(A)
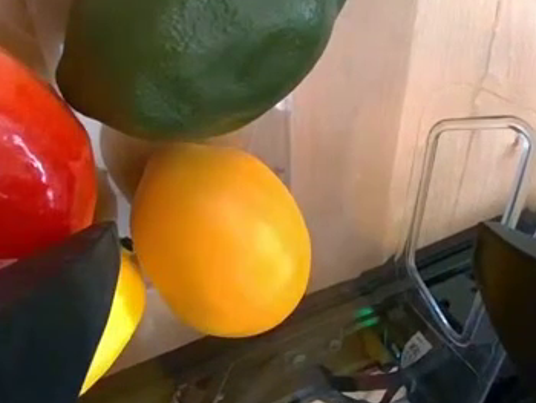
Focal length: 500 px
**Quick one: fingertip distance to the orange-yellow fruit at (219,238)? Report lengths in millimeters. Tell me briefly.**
Looks like 48mm.

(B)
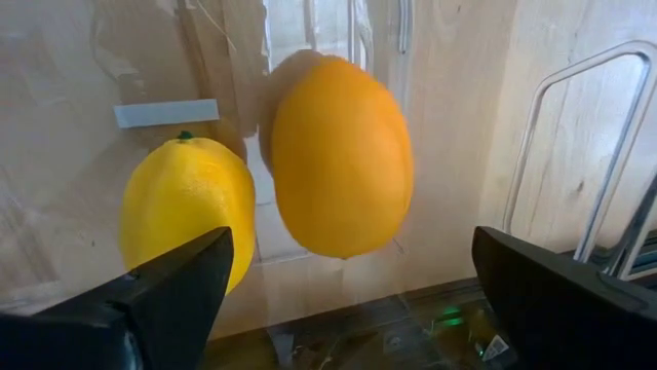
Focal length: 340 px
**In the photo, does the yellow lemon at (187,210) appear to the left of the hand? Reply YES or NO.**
YES

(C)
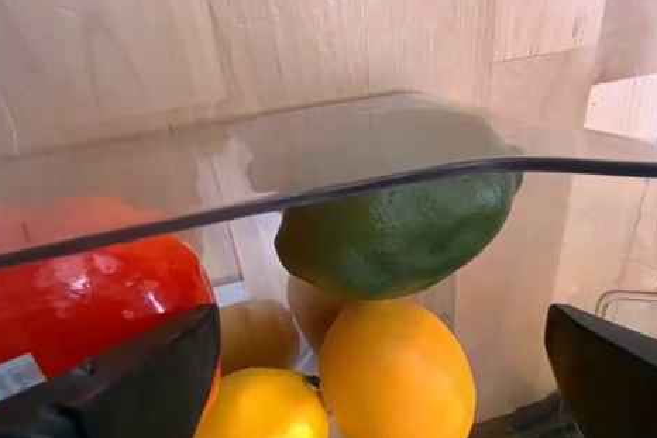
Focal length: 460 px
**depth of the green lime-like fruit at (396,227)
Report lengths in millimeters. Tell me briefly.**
Roughly 117mm from the viewpoint.

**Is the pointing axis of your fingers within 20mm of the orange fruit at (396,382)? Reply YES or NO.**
NO

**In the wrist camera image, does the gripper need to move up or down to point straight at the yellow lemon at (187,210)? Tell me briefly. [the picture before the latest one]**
Up, in the image.

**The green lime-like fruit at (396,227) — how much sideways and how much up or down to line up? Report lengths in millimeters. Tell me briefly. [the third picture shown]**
Approximately 2mm to the right and 20mm up.

